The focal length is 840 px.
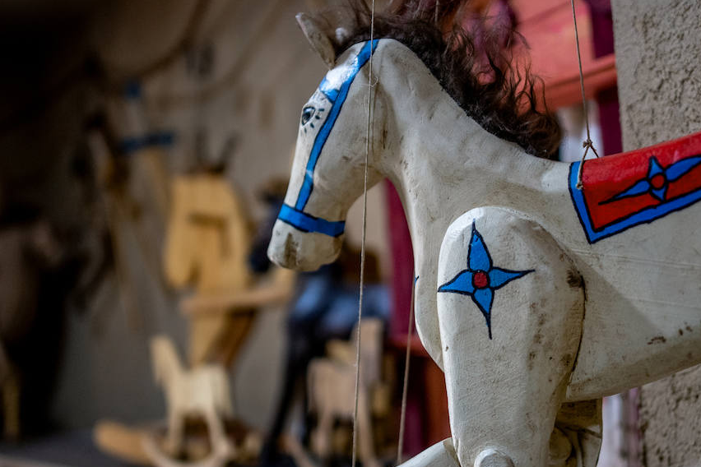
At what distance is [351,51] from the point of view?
524 millimetres

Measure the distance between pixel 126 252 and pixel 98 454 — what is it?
23.2 inches

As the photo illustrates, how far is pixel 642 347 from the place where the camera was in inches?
16.5

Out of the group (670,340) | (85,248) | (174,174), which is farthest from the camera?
(85,248)

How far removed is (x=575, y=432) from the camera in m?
0.48

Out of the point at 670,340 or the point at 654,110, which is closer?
the point at 670,340

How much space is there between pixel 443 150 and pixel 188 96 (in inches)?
65.4

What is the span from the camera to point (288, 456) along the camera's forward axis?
1366 millimetres

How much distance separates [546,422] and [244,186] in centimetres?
146

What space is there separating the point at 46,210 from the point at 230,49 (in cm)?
119

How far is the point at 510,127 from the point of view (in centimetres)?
49

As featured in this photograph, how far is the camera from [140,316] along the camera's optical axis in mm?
2198

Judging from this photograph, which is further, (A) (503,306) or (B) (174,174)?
(B) (174,174)

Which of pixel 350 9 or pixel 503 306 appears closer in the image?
pixel 503 306

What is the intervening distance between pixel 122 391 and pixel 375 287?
1.23 m

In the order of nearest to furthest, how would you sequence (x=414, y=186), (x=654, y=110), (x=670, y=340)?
1. (x=670, y=340)
2. (x=414, y=186)
3. (x=654, y=110)

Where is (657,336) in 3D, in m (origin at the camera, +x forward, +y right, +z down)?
(0.42, 0.16, 0.05)

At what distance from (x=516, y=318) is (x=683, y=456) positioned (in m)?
0.30

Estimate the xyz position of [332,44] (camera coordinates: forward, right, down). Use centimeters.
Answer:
(53, -1, -12)

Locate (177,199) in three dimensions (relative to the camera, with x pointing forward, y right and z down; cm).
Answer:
(169, -33, -6)

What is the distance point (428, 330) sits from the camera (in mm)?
470

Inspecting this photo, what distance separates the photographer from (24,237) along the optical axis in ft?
7.91

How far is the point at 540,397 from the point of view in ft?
1.39
